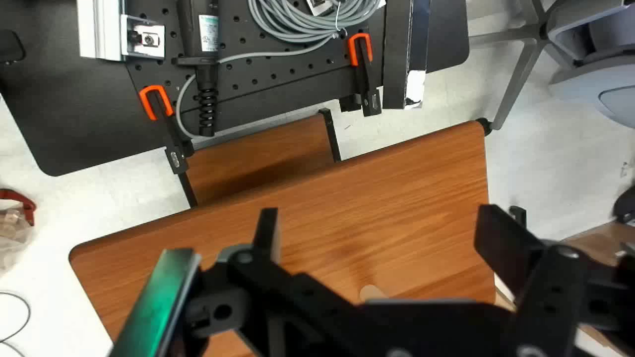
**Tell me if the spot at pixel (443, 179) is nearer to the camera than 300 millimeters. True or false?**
False

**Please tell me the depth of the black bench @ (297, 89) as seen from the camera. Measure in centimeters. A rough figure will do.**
~48 centimeters

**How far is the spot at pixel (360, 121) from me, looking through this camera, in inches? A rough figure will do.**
~50 inches

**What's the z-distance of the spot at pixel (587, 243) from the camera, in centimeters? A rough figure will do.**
~162 centimeters

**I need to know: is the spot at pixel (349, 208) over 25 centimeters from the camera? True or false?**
True

